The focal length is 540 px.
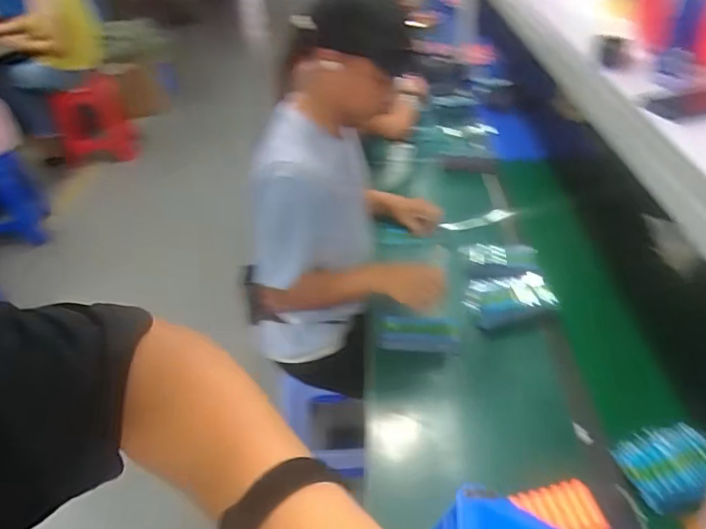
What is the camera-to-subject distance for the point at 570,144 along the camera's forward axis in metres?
2.053

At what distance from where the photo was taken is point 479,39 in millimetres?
2339

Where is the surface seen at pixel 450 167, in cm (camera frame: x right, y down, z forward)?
(30.8, -30.3, 168.6)

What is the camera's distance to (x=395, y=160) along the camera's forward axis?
66.24 inches

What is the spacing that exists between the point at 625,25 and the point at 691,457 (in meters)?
0.874

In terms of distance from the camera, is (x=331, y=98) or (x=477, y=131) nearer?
(x=331, y=98)

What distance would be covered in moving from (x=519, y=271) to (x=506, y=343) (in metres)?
0.200

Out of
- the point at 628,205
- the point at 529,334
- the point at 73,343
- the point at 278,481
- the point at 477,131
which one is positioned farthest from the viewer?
the point at 477,131

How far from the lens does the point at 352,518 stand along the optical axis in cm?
28.9

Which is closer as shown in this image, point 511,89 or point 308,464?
point 308,464

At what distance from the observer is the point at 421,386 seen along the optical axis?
1.131 meters

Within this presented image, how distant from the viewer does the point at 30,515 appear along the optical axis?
354 millimetres

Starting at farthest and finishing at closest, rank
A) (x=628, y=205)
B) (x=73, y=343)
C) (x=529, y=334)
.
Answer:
(x=628, y=205)
(x=529, y=334)
(x=73, y=343)

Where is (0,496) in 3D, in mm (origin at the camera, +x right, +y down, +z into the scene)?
(-196, 130, 320)

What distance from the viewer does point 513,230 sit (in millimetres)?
1377

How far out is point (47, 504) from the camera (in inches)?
14.12

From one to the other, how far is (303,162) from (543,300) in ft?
1.815

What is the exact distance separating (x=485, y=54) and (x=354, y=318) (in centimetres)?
156.7

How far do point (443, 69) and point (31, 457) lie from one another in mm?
2184

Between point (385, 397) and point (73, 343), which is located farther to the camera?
point (385, 397)

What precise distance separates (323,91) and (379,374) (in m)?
0.592

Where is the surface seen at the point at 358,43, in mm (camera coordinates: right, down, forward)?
(11, -413, 1018)

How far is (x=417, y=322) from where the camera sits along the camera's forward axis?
43.56 inches
